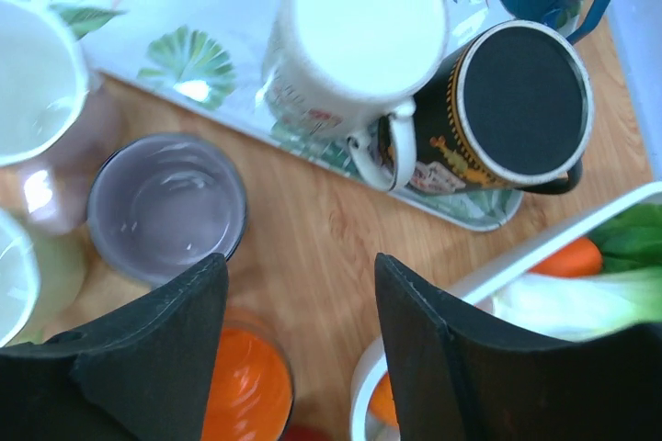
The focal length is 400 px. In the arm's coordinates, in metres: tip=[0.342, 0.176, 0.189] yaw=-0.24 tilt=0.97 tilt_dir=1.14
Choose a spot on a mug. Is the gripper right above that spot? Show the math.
Mug: at (18, 110)
Going straight down, the gripper lands at: (243, 255)
Gap right in the image ≈ -0.140 m
Gap up in the image ≈ 0.090 m
Image right, in the arm's axes = (cos(yaw), sin(yaw)) = (cos(-0.24), sin(-0.24)) = (0.971, -0.238)
Image up, in the arm's axes = (-sin(yaw), cos(yaw)) = (0.238, 0.971)
Move = gap right · image right + gap up · image up = -0.140 · (0.971, -0.238) + 0.090 · (0.238, 0.971) = (-0.115, 0.121) m
Target = tip + move = (0.342, 0.176) + (-0.115, 0.121) = (0.227, 0.297) m
Length of the move = √((-0.115)² + 0.121²) = 0.167 m
Lined up (within 0.02 m)? 0.167 ≥ 0.02, so no
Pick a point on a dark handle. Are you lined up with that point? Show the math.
Dark handle: at (565, 187)
Going straight down, the gripper lands at: (243, 255)
Gap right in the image ≈ 0.247 m
Gap up in the image ≈ 0.050 m
Image right, in the arm's axes = (cos(yaw), sin(yaw)) = (cos(-0.24), sin(-0.24)) = (0.971, -0.238)
Image up, in the arm's axes = (-sin(yaw), cos(yaw)) = (0.238, 0.971)
Move = gap right · image right + gap up · image up = 0.247 · (0.971, -0.238) + 0.050 · (0.238, 0.971) = (0.252, -0.010) m
Target = tip + move = (0.342, 0.176) + (0.252, -0.010) = (0.594, 0.166) m
Length of the move = √(0.252² + (-0.010)²) = 0.252 m
Lined up (within 0.02 m)? 0.252 ≥ 0.02, so no
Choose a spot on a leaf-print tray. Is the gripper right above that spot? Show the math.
Leaf-print tray: at (181, 48)
Going straight down, the gripper lands at: (243, 255)
Gap right in the image ≈ -0.049 m
Gap up in the image ≈ 0.163 m
Image right, in the arm's axes = (cos(yaw), sin(yaw)) = (cos(-0.24), sin(-0.24)) = (0.971, -0.238)
Image up, in the arm's axes = (-sin(yaw), cos(yaw)) = (0.238, 0.971)
Move = gap right · image right + gap up · image up = -0.049 · (0.971, -0.238) + 0.163 · (0.238, 0.971) = (-0.009, 0.170) m
Target = tip + move = (0.342, 0.176) + (-0.009, 0.170) = (0.333, 0.346) m
Length of the move = √((-0.009)² + 0.170²) = 0.170 m
Lined up (within 0.02 m)? 0.170 ≥ 0.02, so no
